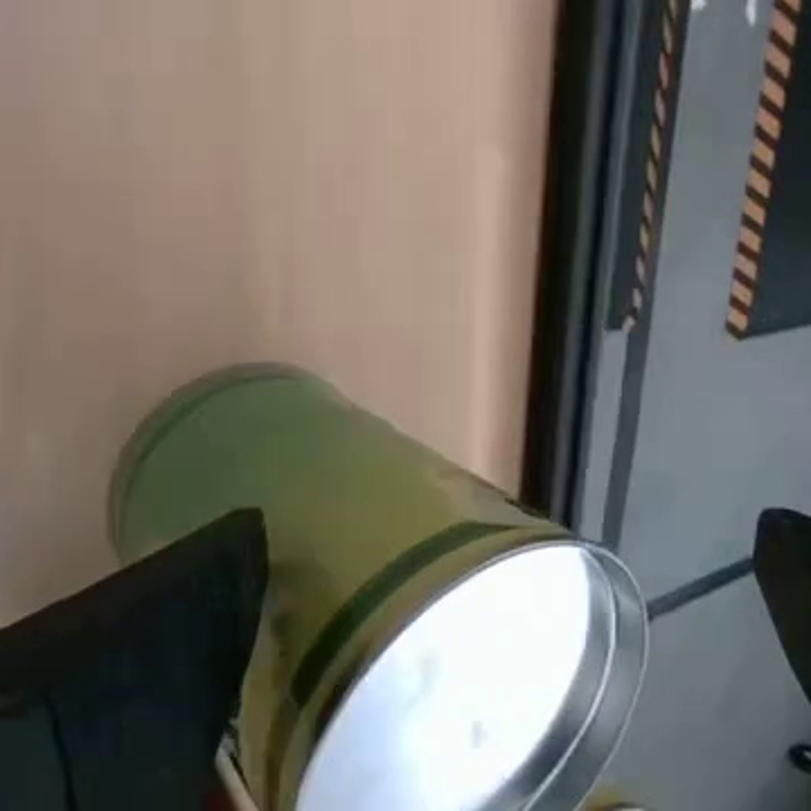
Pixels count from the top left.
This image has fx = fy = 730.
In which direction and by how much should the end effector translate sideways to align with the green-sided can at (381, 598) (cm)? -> left by 2.1 cm
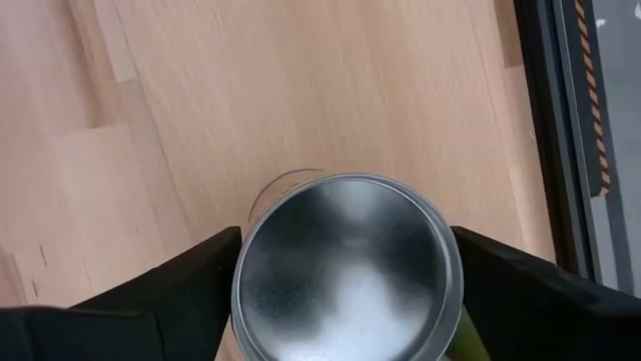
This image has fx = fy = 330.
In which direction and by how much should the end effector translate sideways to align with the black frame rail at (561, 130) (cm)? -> right by 17.2 cm
